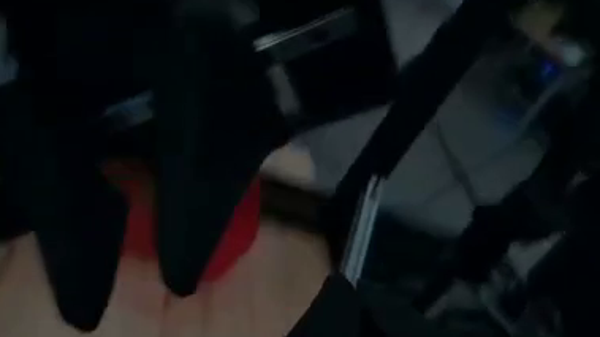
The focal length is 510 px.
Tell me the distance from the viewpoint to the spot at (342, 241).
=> 63.3 centimeters
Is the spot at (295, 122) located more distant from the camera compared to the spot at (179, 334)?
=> no
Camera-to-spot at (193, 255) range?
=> 13.9 centimeters
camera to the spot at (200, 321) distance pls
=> 46.4 centimeters
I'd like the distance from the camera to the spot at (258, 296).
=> 52.5 centimeters
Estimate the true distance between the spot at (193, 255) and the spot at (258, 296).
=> 40.1 centimeters
